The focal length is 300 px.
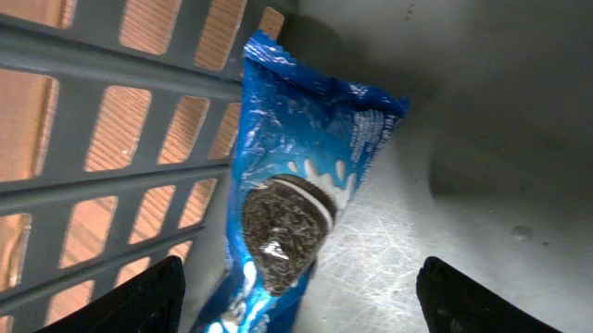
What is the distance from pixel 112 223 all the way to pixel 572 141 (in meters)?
0.155

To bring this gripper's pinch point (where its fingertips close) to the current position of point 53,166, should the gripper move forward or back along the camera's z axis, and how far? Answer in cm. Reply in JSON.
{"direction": "back", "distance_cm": 2.4}

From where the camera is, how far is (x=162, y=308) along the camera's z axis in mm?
87

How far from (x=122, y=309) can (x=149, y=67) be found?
0.059 meters

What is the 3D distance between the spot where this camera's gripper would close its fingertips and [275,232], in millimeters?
16

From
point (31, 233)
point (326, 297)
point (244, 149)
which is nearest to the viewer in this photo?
point (31, 233)

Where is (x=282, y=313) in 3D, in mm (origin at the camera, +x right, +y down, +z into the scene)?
(-7, 65, 134)

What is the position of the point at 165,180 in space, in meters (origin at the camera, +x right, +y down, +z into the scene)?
(-0.047, 0.005, 0.106)

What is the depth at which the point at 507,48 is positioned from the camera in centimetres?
10.3

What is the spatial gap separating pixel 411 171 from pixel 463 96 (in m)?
0.034

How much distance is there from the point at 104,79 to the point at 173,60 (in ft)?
0.063

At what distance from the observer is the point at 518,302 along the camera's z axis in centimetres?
11.5

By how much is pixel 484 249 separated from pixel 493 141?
0.137ft

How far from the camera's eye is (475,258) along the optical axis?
0.118 meters

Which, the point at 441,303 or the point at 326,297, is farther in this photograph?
the point at 326,297

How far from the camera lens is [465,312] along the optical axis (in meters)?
0.069

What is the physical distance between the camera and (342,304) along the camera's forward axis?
0.143 metres

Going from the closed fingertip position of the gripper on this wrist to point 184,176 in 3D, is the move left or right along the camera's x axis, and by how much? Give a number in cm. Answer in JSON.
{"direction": "left", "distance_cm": 4.2}

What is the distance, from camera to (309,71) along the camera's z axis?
0.332 feet

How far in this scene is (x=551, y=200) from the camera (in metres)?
0.105

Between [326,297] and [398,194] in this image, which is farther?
[326,297]

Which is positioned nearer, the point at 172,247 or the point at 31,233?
the point at 31,233

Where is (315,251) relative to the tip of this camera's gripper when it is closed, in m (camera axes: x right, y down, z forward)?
(0.007, -0.003, 0.016)

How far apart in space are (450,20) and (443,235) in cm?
8.2

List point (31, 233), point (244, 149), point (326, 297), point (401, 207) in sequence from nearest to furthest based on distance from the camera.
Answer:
1. point (31, 233)
2. point (244, 149)
3. point (401, 207)
4. point (326, 297)

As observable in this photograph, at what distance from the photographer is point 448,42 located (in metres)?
0.110

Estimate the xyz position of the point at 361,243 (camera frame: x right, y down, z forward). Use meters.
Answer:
(0.028, 0.034, 0.135)
